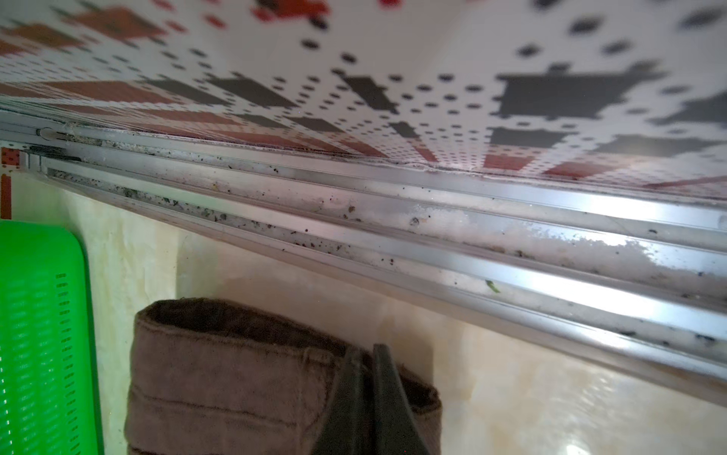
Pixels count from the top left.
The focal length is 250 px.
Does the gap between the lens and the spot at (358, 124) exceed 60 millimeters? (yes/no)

Yes.

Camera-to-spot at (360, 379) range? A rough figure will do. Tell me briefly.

Estimated at 82 millimeters.

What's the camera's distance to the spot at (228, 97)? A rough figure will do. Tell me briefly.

The camera is 89 millimeters from the spot at (228, 97).

